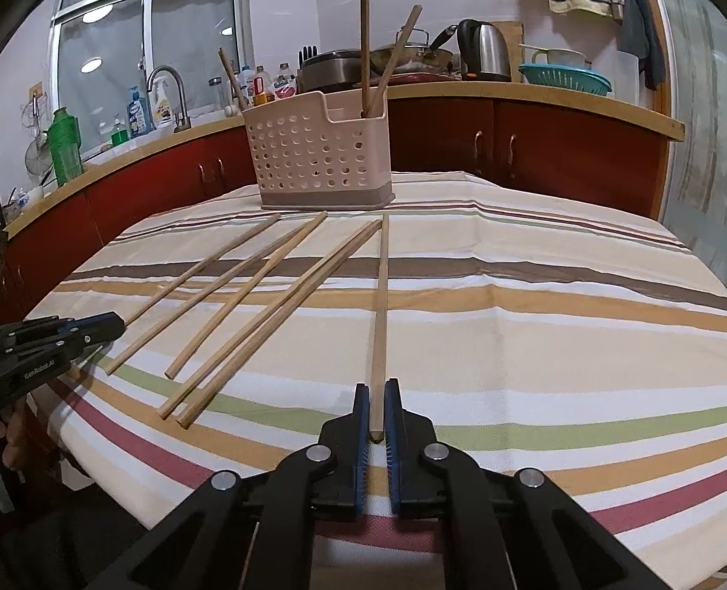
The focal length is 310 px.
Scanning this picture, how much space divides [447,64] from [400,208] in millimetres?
938

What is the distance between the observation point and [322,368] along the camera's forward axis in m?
0.15

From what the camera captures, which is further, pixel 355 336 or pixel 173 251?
pixel 173 251

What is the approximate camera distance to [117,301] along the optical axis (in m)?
0.25

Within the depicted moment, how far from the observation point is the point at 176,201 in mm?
786

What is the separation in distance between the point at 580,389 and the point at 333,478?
0.12 metres

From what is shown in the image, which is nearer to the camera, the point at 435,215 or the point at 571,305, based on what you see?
the point at 571,305

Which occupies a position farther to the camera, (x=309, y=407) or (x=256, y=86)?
(x=256, y=86)

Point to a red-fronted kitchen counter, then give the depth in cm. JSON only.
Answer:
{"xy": [547, 146], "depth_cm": 50.3}

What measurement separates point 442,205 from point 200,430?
313 millimetres

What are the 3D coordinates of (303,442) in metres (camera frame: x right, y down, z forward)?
(-0.026, 0.061, 0.116)

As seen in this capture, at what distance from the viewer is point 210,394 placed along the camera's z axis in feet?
0.46

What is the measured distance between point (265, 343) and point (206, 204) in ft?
1.57

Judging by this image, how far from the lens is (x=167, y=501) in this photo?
0.294ft

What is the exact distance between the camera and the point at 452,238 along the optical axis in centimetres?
25.6

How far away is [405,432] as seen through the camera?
0.273ft

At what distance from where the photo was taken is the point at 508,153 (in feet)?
1.89

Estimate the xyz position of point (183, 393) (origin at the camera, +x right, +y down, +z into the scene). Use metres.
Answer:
(-0.100, 0.052, 0.141)
